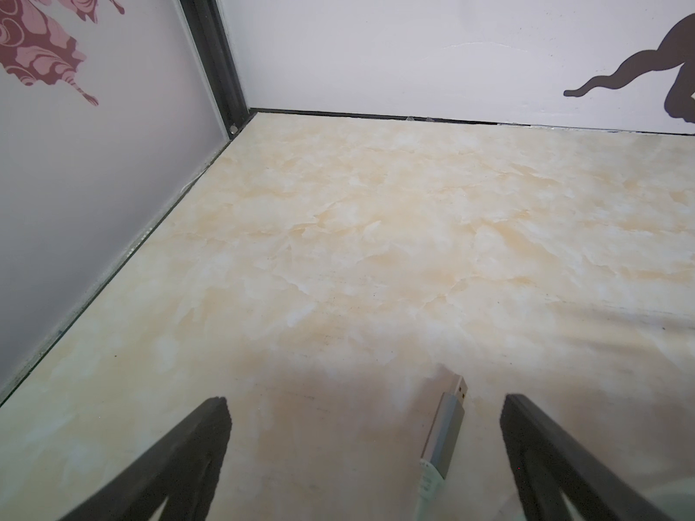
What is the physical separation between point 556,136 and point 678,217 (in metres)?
0.144

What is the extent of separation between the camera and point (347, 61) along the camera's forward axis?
0.378m

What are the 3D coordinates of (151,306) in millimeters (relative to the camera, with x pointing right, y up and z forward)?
(-142, -30, 220)

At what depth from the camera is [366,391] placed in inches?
6.82

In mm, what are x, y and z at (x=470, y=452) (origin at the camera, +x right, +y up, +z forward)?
(64, -92, 151)

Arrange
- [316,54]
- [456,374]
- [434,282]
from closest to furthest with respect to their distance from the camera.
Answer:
[456,374]
[434,282]
[316,54]

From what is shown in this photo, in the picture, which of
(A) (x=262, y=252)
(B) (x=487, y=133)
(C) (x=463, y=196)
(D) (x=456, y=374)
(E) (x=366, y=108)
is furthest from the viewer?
(E) (x=366, y=108)

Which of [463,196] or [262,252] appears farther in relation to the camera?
[463,196]

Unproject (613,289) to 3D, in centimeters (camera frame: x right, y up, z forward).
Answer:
(19.3, -1.9, 20.2)

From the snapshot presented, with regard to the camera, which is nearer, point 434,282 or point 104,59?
point 434,282

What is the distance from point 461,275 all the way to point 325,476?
0.149 m

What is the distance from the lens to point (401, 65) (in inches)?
14.58

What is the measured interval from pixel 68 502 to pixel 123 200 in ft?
0.824

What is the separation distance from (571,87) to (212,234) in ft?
1.482

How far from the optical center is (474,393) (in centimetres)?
16.8

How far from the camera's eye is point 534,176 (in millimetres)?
288

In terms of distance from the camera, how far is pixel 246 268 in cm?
23.7

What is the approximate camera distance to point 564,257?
0.730 feet

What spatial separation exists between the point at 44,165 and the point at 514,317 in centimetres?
37.8

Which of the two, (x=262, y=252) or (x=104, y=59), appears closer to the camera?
(x=262, y=252)

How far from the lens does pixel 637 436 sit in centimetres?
14.9

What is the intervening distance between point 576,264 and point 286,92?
16.16 inches

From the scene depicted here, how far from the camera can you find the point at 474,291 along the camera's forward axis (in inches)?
8.26
